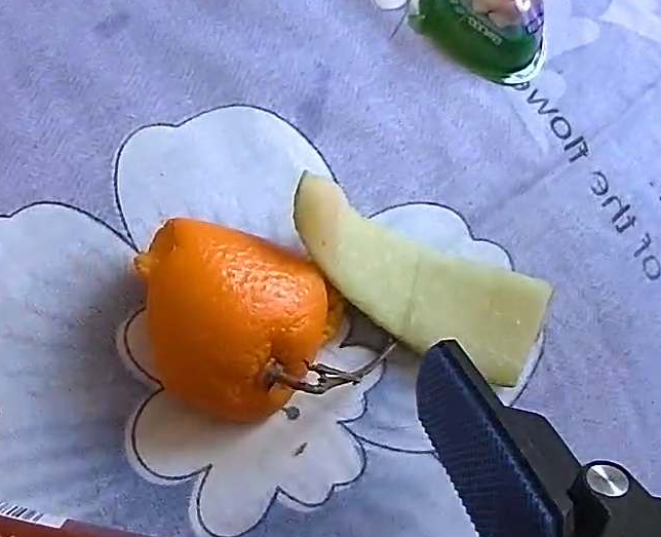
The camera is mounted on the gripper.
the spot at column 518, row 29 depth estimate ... 8.1 inches
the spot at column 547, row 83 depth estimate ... 8.8 inches
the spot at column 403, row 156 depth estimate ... 7.5 inches
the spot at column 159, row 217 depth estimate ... 6.3 inches
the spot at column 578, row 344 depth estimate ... 7.3 inches
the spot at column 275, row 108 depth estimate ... 7.2 inches
